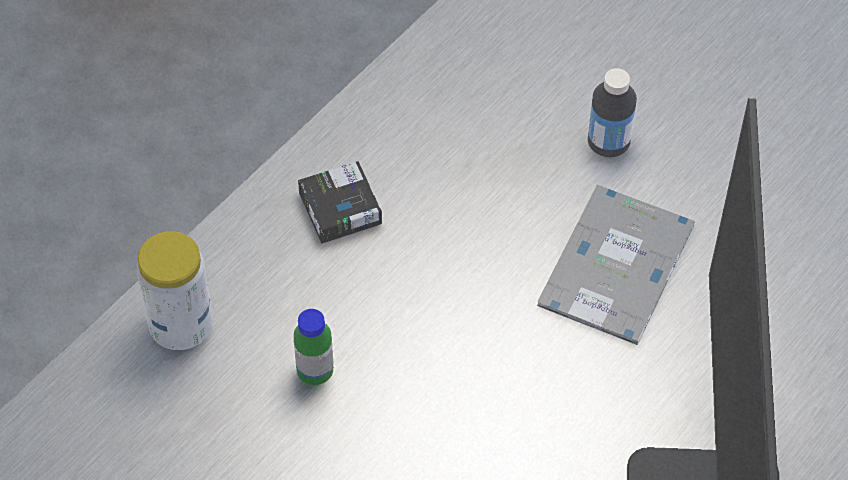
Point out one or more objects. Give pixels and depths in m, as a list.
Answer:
- book [616, 264]: 2.410 m
- jar [174, 290]: 2.244 m

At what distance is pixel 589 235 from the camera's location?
2433 millimetres

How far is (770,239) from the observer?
244.2cm

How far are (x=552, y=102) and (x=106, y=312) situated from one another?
62.1 centimetres

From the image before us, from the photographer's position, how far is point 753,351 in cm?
187.1

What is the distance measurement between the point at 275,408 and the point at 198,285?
171 mm

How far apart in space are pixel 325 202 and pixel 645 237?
15.25 inches

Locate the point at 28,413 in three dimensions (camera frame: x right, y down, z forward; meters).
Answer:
(-0.451, 0.198, 2.305)

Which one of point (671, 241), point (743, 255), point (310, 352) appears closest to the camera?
point (743, 255)

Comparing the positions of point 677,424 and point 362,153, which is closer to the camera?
point 677,424

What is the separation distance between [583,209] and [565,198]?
1.06 inches

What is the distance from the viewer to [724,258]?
83.05 inches

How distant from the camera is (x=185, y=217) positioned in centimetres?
335.8

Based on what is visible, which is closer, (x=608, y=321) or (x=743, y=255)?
(x=743, y=255)

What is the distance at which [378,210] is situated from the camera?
7.964 feet

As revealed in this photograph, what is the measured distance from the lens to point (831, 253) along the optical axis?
2.431 m

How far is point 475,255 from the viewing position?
2427 mm

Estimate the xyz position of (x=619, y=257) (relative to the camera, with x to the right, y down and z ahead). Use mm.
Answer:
(234, 21, 2415)
